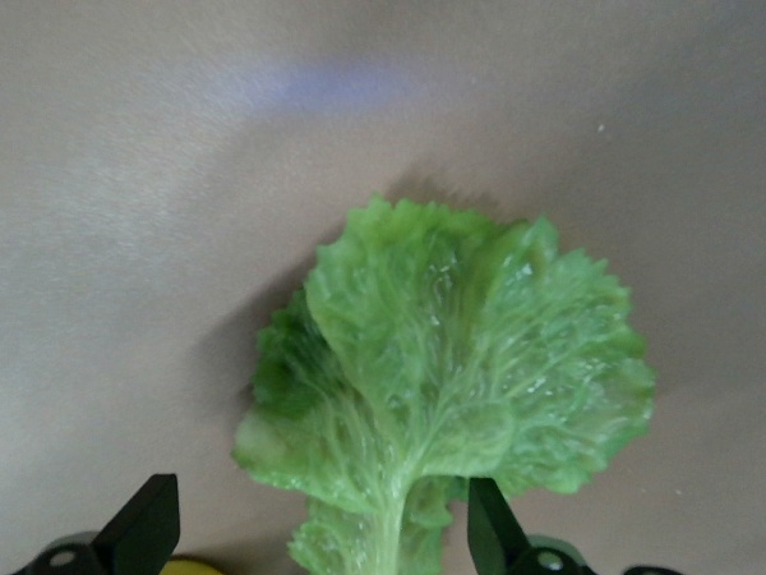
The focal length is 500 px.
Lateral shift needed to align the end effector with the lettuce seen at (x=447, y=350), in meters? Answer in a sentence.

The TCP must translate sideways to align with the lettuce seen at (x=447, y=350), by 0.034 m to the right.

